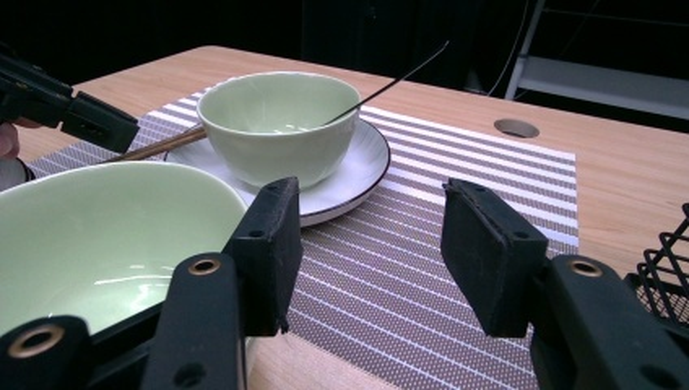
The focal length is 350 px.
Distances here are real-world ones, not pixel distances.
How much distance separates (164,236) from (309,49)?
4.965 feet

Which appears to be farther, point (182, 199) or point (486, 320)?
point (182, 199)

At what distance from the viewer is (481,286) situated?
0.082 metres

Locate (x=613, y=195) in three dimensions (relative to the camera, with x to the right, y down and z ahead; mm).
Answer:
(232, 1, 301)

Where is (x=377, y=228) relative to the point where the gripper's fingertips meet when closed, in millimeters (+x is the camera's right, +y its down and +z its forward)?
(17, 18, 149)

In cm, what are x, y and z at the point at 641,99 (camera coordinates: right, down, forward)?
(122.2, -39.1, 143.8)

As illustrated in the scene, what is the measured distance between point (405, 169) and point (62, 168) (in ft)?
1.015

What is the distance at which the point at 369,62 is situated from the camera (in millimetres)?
1615

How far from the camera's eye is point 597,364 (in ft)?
0.163

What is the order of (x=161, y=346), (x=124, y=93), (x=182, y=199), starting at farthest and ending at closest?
(x=124, y=93) > (x=182, y=199) > (x=161, y=346)

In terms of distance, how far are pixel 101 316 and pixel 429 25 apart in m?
2.071

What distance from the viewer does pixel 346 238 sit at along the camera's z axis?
0.827 feet

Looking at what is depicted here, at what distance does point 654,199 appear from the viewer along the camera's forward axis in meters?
0.299

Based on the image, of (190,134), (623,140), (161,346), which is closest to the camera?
(161,346)

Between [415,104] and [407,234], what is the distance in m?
0.247

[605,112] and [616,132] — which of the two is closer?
[616,132]

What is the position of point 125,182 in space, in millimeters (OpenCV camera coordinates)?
(-102, -6, 164)

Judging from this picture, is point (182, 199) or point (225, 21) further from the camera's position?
point (225, 21)

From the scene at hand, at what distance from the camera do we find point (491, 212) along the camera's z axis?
8.3 cm

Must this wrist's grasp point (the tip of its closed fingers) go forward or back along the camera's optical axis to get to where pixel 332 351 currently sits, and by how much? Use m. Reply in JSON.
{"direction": "forward", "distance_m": 0.071}

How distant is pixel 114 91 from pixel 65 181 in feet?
1.244

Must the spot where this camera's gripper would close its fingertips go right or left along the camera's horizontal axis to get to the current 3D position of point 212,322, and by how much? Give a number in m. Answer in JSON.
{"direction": "left", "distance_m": 0.029}

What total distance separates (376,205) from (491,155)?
148 mm

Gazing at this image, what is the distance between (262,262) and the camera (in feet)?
0.238

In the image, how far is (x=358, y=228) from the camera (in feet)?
0.855

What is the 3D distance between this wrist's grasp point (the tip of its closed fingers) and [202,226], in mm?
93

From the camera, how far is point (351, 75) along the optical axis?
1.744 ft
